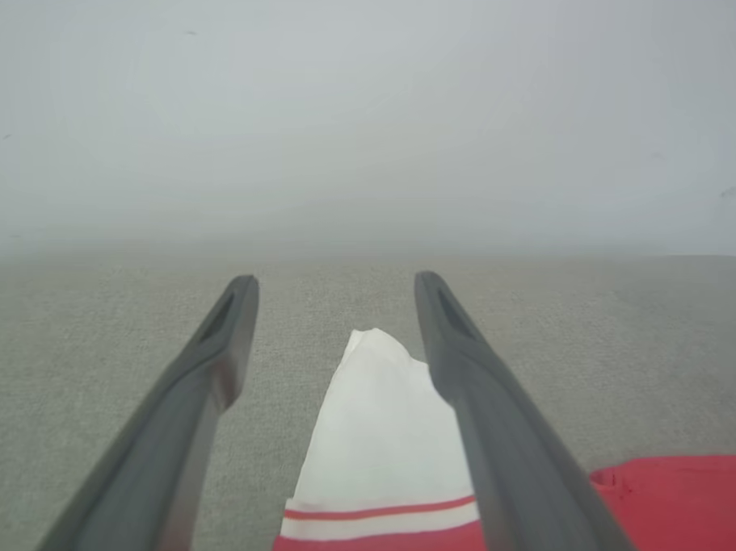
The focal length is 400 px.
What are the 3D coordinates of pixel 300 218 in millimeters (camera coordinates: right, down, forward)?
(-94, -80, 541)

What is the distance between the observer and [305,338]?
31.2 cm

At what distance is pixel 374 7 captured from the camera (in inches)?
15.49

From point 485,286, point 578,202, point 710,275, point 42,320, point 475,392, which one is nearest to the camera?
point 475,392

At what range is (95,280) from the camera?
0.338 meters

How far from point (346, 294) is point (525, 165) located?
0.349 meters

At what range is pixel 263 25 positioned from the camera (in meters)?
0.385

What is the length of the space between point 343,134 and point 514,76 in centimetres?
21.6

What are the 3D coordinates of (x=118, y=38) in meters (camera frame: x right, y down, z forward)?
(-0.250, -0.238, 0.369)

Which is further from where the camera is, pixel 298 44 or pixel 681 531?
pixel 298 44

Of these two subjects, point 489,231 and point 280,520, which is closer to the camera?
point 280,520

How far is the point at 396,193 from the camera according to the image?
21.29 inches

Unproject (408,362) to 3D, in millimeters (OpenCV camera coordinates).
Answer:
(30, 65, 303)

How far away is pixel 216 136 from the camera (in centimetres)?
44.9

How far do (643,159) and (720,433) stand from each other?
1.423 feet

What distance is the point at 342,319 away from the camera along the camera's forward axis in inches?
13.12

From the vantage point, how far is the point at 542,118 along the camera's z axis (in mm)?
508

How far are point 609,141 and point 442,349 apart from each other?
1.984 feet

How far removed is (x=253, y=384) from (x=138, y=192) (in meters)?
0.344

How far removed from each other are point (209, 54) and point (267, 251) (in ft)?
0.857

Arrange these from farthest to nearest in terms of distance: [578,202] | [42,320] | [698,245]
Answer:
[698,245] > [578,202] > [42,320]

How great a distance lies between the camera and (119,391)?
25.4 cm

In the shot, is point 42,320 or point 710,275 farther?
point 710,275
